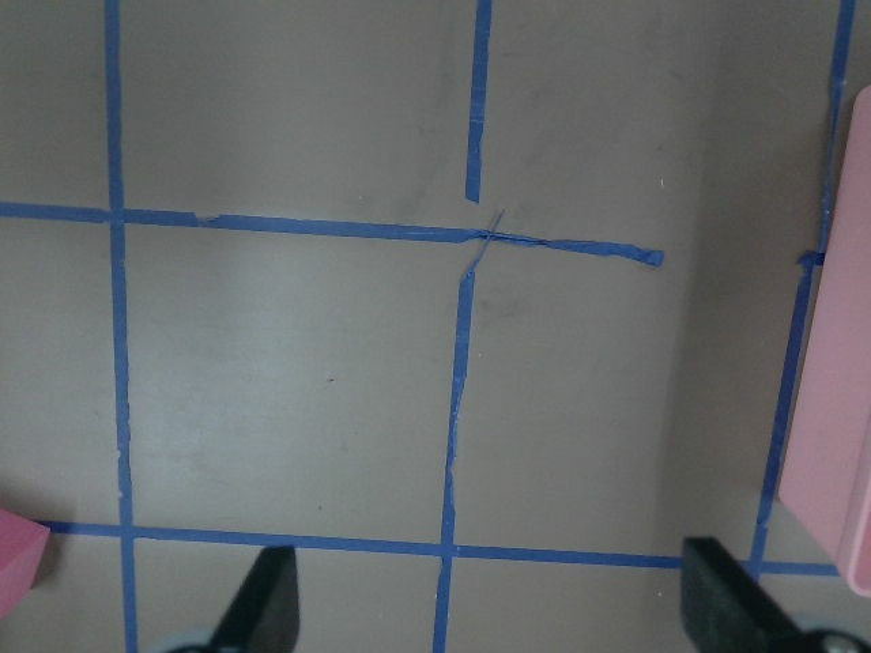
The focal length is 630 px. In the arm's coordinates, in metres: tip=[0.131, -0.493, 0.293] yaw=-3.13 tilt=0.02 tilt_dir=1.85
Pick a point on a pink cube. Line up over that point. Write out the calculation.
Pink cube: at (22, 538)
Going straight down, the gripper lands at: (455, 358)
Gap right in the picture ≈ -0.313 m
Gap up in the picture ≈ -0.119 m
Picture right, in the arm's axes = (cos(yaw), sin(yaw)) = (cos(-3.13), sin(-3.13)) = (-1.000, -0.012)
Picture up, in the arm's axes = (-sin(yaw), cos(yaw)) = (0.012, -1.000)
Move = gap right × picture right + gap up × picture up = -0.313 × (-1.000, -0.012) + (-0.119) × (0.012, -1.000) = (0.312, 0.123) m
New position = tip + move = (0.131, -0.493) + (0.312, 0.123) = (0.443, -0.370) m
Distance to move = √(0.312² + 0.123²) = 0.335 m
Lined up before the move (within 0.02 m)? 0.335 ≥ 0.02, so no
